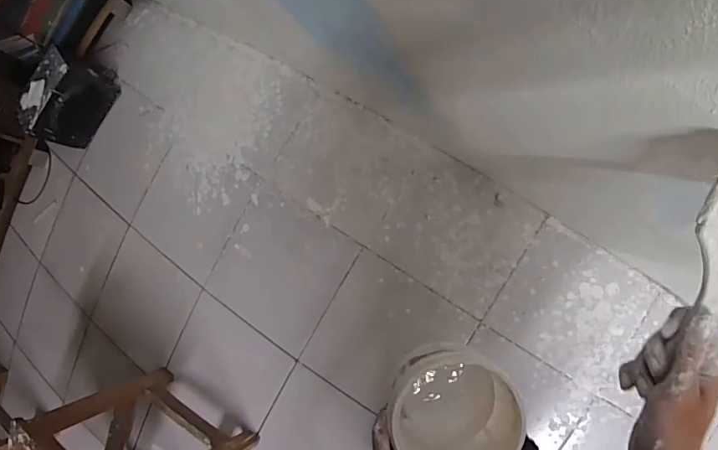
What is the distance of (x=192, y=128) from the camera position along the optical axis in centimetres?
125.1

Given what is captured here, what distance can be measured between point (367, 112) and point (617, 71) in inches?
33.05

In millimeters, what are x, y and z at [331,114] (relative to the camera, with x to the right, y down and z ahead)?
(-68, -250, 1162)

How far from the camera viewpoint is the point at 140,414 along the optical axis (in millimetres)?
1217

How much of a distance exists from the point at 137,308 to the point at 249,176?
0.459 m

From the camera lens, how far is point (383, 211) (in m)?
1.105

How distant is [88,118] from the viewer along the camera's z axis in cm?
126.1

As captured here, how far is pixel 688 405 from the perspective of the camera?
0.261m

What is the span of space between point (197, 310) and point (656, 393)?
1087 mm

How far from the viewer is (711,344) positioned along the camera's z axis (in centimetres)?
27.8

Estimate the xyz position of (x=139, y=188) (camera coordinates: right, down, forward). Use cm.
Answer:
(-58.8, -10.5, 128.0)

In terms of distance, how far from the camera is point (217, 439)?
1.034m

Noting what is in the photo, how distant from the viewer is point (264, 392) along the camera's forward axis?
44.41 inches

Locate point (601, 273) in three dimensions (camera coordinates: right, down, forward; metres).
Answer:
(0.494, 0.095, 0.967)

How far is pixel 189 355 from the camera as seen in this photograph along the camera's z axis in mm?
1200
